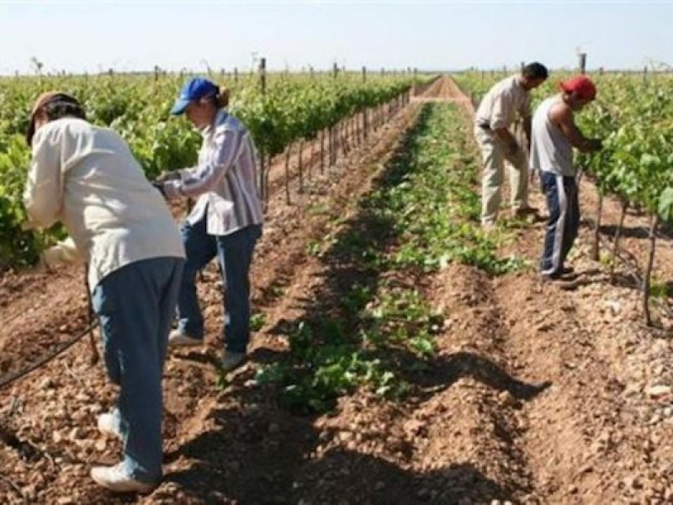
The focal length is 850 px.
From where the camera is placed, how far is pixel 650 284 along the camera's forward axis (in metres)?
7.52

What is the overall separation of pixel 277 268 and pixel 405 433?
347cm

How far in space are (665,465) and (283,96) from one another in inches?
462

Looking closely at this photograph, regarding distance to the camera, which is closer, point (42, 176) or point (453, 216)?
point (42, 176)

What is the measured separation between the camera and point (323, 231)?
388 inches

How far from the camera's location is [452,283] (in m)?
7.67

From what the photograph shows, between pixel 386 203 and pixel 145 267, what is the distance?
7.87 meters

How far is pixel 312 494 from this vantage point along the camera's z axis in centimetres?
425

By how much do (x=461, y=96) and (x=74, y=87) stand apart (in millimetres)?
36038

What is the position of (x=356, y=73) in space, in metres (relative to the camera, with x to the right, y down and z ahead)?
(1.40, -12.67, 59.97)

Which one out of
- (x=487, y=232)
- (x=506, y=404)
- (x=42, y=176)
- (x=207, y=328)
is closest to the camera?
(x=42, y=176)

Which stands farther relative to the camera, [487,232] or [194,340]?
[487,232]

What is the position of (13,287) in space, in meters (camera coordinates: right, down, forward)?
(-3.01, 0.32, 7.87)

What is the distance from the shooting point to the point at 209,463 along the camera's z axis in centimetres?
448

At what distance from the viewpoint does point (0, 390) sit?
533cm

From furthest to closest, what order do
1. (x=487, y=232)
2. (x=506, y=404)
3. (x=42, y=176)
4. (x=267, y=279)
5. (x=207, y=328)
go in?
(x=487, y=232), (x=267, y=279), (x=207, y=328), (x=506, y=404), (x=42, y=176)

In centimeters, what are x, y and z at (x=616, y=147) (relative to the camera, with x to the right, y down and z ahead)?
(253, -95, 765)

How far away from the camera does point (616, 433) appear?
4.70 metres

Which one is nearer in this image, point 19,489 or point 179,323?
point 19,489

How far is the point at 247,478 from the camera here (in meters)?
4.42

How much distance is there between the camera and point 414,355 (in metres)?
6.03

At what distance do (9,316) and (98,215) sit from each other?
367 centimetres

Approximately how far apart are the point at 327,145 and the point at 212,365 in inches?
637
